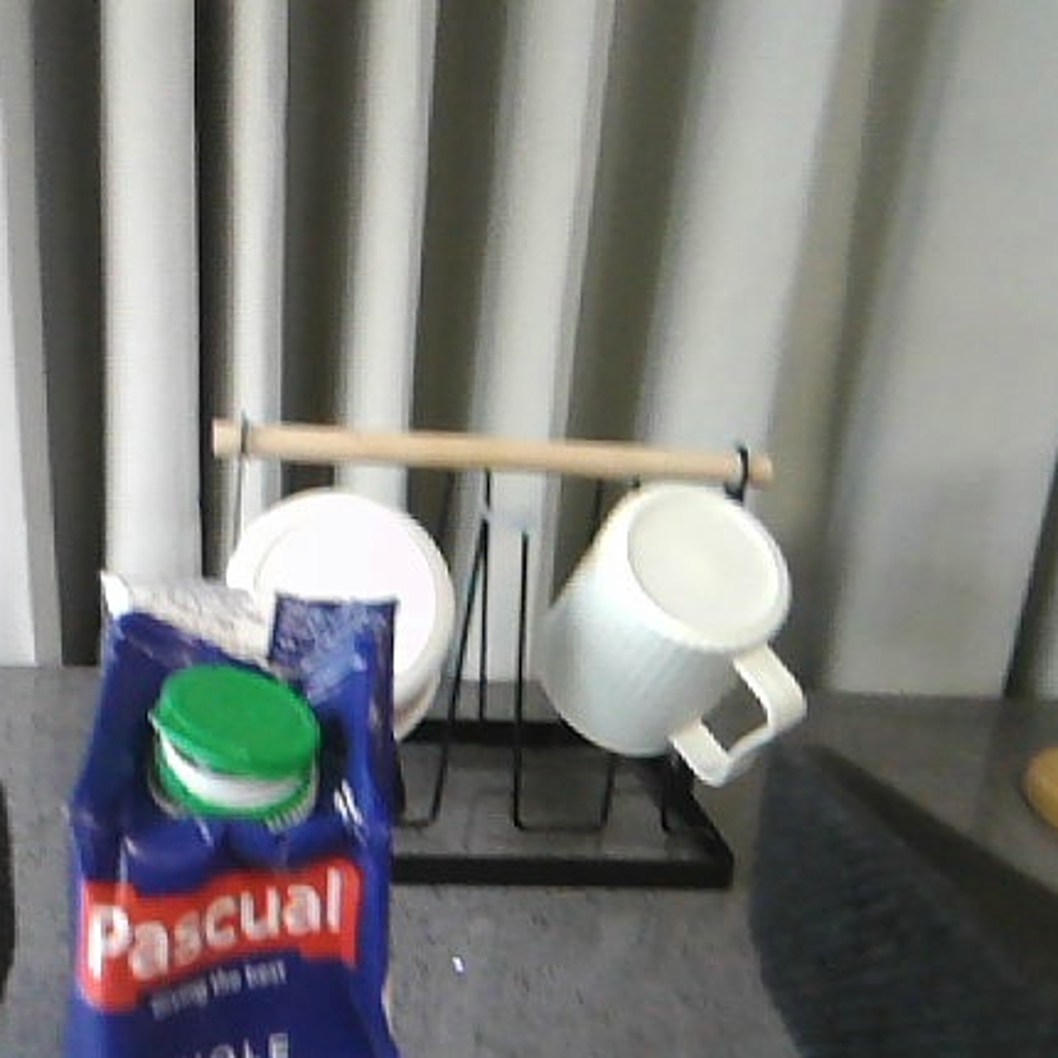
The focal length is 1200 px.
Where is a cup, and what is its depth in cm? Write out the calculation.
Pixel: (668, 613)
Opposite edges: (578, 567), (802, 711)
Size in the image = √((802 − 578)² + (711 − 567)²) = 266 px
Actual size ≈ 10.1 cm
Distance = focal length × actual size ÷ size in the image = 1200 × 10.1 ÷ 266 = 45.6 cm
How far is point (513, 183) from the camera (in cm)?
61.1
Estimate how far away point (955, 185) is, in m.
0.640
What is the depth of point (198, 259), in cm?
61.9
